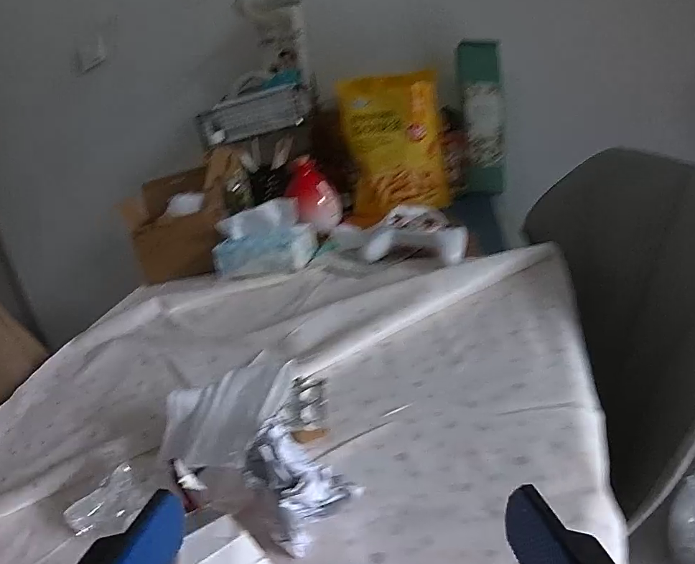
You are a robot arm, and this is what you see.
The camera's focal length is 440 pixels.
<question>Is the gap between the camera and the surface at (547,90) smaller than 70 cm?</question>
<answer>no</answer>
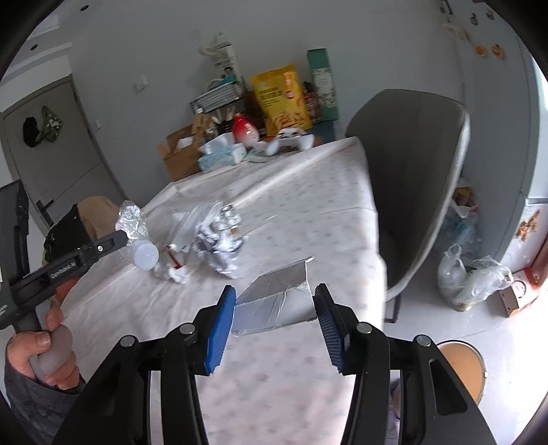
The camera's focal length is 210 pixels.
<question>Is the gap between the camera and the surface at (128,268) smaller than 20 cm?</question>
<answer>no</answer>
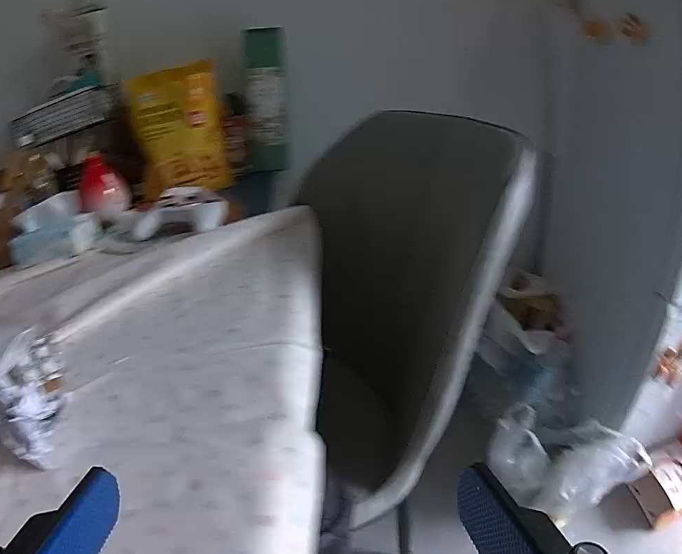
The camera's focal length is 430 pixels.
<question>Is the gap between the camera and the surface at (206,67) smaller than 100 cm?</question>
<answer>yes</answer>
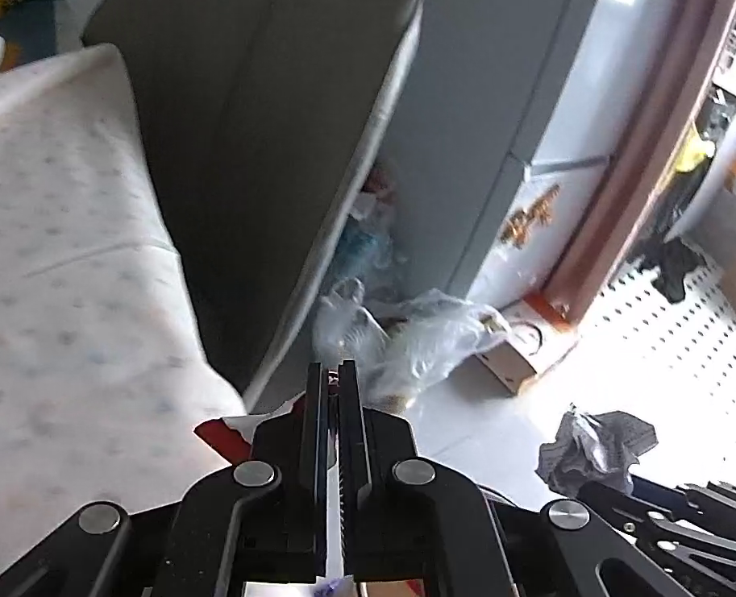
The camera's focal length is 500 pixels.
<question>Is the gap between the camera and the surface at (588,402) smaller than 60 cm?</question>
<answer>no</answer>
